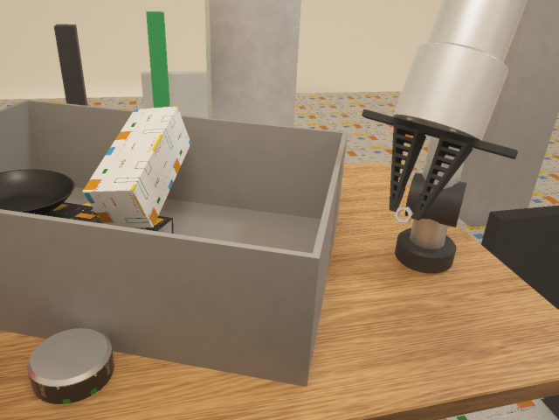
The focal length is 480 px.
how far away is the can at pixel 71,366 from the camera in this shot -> 0.498 metres.
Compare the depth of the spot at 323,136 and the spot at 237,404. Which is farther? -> The spot at 323,136.
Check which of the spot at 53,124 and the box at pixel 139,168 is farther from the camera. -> The spot at 53,124.
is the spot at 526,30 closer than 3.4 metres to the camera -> Yes.
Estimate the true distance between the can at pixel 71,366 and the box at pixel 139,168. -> 0.273 metres.
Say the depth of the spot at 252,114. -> 2.117 metres.
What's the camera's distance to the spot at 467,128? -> 0.348 metres.
